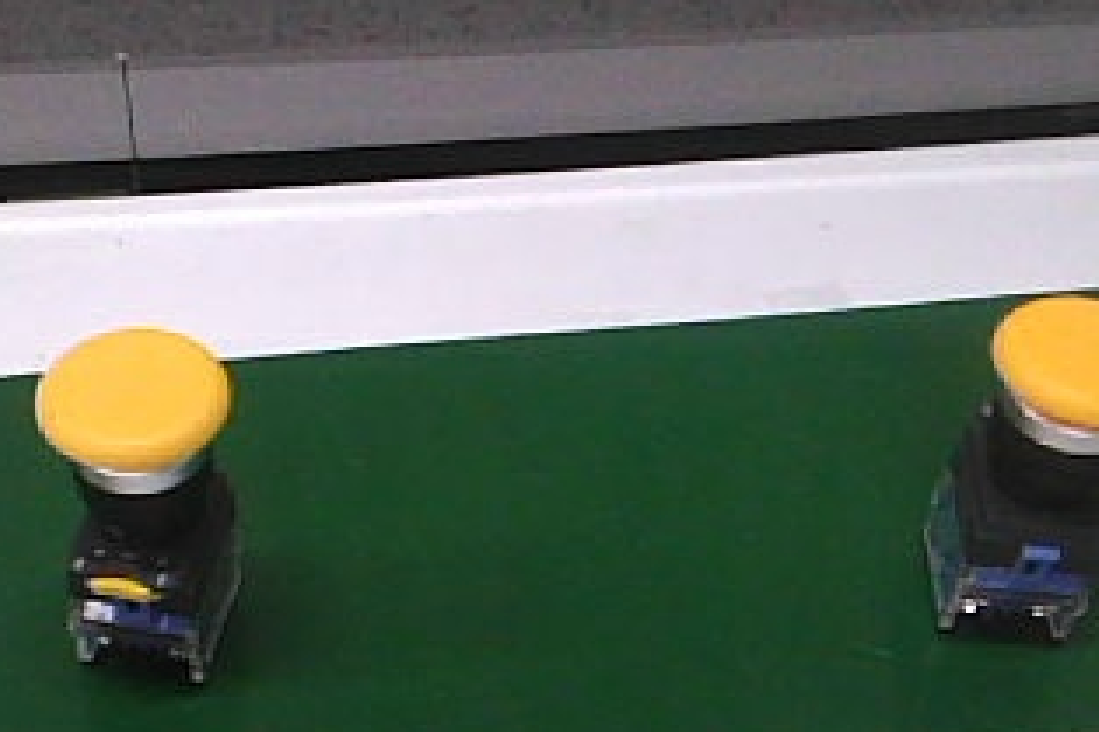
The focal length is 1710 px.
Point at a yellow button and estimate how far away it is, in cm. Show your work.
Position in the image: (134, 401)
Edge pixels: (36, 401), (229, 401)
Apparent size = 229 − 36 = 193 px
Real size ≈ 3.7 cm
Distance = focal length × real size ÷ apparent size = 1710 × 3.7 ÷ 193 = 32.8 cm
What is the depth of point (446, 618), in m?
0.395
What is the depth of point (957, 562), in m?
0.385
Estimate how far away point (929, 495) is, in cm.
42.6
